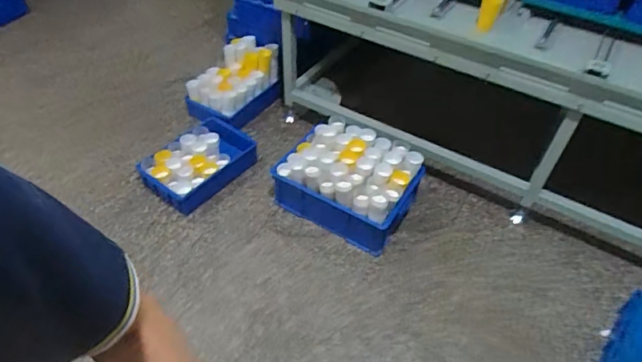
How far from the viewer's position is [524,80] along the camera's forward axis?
1.272 metres

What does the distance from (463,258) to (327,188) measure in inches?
20.69

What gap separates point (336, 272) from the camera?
1462 millimetres

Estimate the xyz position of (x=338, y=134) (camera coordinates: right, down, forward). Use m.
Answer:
(0.060, -0.162, 1.580)

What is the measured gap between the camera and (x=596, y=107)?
48.47 inches

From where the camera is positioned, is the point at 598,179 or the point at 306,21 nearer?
the point at 598,179

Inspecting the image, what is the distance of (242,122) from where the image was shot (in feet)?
6.399

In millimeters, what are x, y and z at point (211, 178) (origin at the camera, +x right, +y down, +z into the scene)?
(-411, -11, 1691)

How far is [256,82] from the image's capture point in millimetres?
1903

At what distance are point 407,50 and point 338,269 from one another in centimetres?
73.7

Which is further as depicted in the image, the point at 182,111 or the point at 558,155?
the point at 182,111

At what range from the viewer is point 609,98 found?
1.208 meters

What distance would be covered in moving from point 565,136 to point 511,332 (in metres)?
0.608

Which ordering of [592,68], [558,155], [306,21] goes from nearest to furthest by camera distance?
[592,68] → [558,155] → [306,21]

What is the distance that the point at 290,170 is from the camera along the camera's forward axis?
1507 millimetres

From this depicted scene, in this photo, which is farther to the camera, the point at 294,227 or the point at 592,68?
the point at 294,227

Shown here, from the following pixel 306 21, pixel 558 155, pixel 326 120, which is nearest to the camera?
pixel 558 155

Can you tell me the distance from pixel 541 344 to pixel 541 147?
0.594m

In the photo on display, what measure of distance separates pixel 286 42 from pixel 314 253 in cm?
80.3

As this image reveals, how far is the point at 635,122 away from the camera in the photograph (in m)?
1.211

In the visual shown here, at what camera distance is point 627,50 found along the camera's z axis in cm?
135.3

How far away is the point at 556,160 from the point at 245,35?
1304 mm

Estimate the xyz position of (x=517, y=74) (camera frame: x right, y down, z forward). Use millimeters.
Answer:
(553, -301, 1265)
